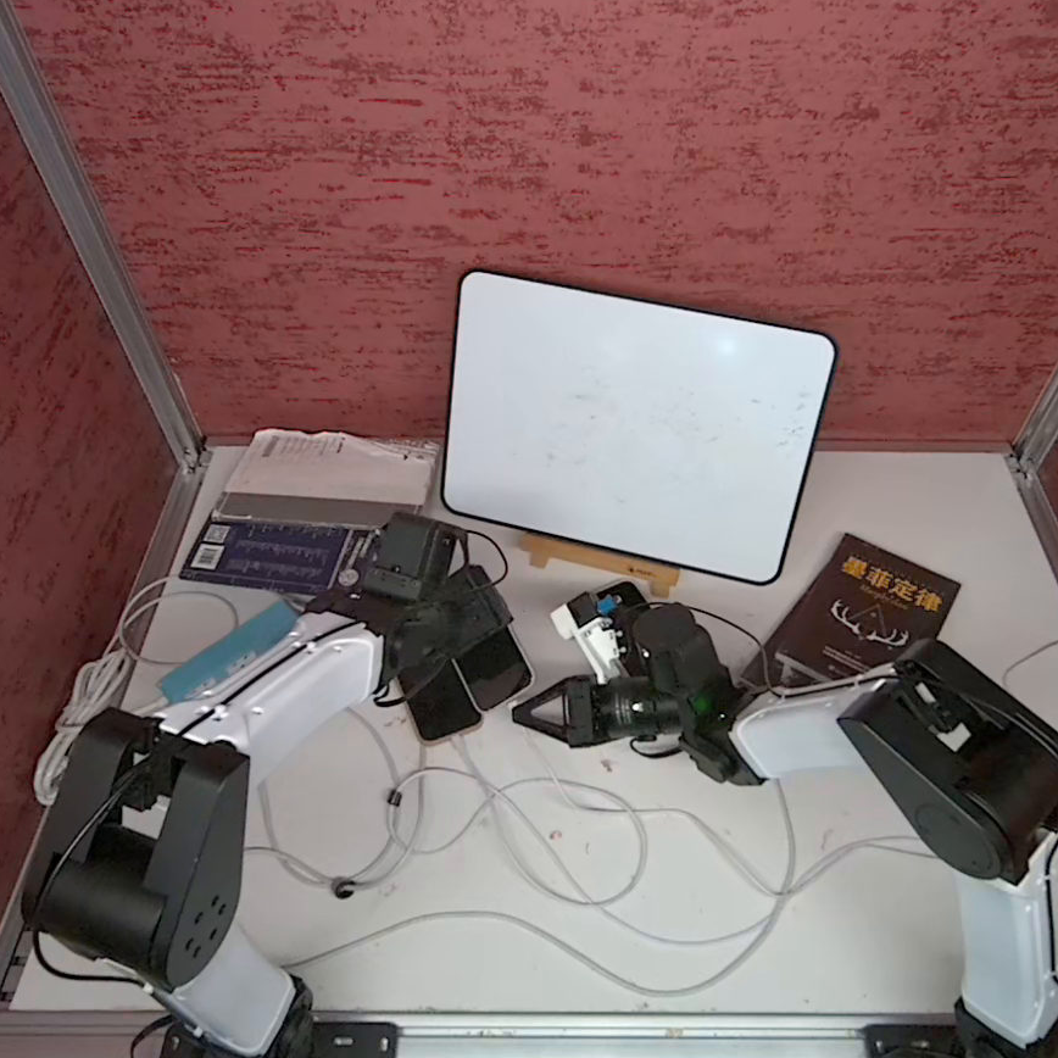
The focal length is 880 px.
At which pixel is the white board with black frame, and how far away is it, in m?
(667, 433), 0.982 m
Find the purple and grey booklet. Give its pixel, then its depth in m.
(294, 502), 1.119 m
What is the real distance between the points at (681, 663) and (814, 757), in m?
0.144
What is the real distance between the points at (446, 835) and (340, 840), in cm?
10.6
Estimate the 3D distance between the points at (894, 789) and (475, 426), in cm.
63.4
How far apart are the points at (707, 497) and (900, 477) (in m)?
0.390
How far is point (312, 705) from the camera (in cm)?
57.5
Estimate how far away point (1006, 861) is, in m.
0.516
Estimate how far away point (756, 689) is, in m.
0.781
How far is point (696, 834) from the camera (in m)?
0.889
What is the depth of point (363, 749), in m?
0.956
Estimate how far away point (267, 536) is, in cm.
109.6
